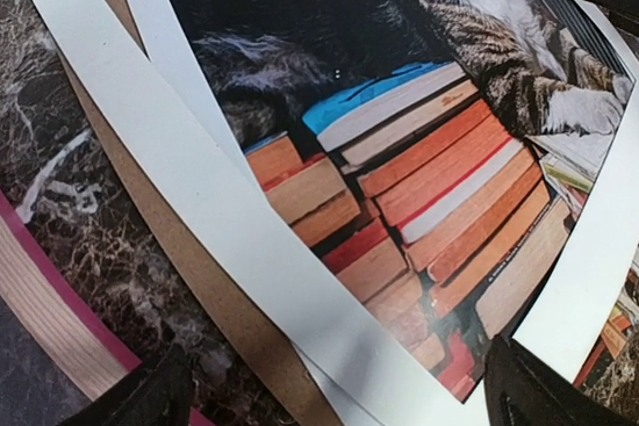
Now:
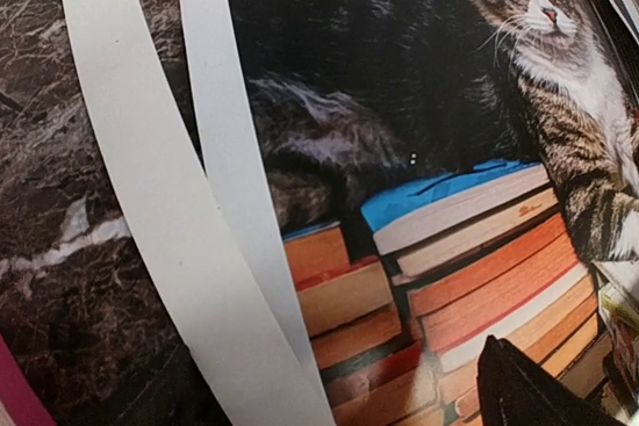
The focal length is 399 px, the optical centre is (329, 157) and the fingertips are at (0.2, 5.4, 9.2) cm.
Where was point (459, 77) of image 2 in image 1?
[365, 5]
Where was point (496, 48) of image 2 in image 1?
out of view
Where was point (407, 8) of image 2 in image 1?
out of view
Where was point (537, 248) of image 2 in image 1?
[467, 129]
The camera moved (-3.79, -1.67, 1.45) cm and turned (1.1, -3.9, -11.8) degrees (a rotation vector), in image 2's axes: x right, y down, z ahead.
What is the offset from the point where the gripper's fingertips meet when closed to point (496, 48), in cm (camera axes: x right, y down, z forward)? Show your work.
Match in image 1: out of view, so can't triangulate
Estimated depth ≈ 15.6 cm
Right of the camera ≈ 7.1 cm
Down from the camera ≈ -4.7 cm
From the fingertips = (right, down, depth) − fingertips = (7.1, -4.7, 15.6) − (0.2, 5.4, 9.2) = (6.9, -10.1, 6.4) cm
If I closed now, would that point be between the fingertips? no
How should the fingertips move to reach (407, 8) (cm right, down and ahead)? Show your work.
Match in image 1: out of view, so can't triangulate
Estimated depth ≈ 14.7 cm
Right of the camera ≈ 3.0 cm
Down from the camera ≈ -5.8 cm
From the fingertips = (right, down, depth) − fingertips = (3.0, -5.8, 14.7) − (0.2, 5.4, 9.2) = (2.8, -11.2, 5.5) cm
If I closed now, would that point be between the fingertips? no
